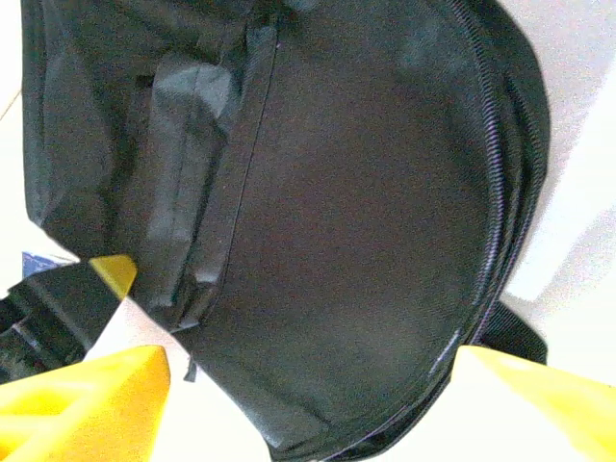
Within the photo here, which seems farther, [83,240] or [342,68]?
[83,240]

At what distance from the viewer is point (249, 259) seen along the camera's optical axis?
10.38 inches

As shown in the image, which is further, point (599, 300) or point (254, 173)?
point (254, 173)

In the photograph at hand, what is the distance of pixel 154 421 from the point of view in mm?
87

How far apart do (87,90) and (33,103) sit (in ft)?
0.228

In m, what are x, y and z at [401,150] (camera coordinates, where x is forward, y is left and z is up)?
(0.199, -0.051, 0.042)

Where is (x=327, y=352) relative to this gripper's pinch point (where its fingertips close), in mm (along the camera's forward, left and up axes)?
(138, -12, -42)

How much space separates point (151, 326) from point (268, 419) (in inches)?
7.23

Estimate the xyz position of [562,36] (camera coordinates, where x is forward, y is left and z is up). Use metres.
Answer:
(0.183, -0.126, 0.095)

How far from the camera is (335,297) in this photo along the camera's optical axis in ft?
0.744

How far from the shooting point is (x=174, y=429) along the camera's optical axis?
357 millimetres

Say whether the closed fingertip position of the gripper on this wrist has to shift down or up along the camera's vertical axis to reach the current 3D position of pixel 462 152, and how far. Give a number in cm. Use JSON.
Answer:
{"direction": "up", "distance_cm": 7.1}

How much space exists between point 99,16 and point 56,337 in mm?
229

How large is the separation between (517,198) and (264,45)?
17.5 centimetres

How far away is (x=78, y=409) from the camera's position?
63mm

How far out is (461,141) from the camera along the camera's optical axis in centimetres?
17.9

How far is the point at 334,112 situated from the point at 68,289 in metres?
0.201

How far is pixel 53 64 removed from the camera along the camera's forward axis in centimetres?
30.2

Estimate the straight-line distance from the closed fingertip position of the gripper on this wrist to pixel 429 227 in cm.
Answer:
12.3

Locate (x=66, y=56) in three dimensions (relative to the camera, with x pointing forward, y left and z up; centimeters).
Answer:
(29.4, 18.7, 13.6)

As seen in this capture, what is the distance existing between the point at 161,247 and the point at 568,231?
269 millimetres

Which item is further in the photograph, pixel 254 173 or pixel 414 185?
pixel 254 173

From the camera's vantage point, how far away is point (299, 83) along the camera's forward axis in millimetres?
227

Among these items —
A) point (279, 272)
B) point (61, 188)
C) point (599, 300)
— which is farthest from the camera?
point (61, 188)

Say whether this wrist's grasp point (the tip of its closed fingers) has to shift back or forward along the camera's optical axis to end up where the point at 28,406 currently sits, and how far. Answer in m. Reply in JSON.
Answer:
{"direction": "back", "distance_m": 0.025}

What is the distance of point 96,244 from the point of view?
343 mm

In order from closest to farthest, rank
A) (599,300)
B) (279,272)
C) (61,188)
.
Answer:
(599,300) → (279,272) → (61,188)
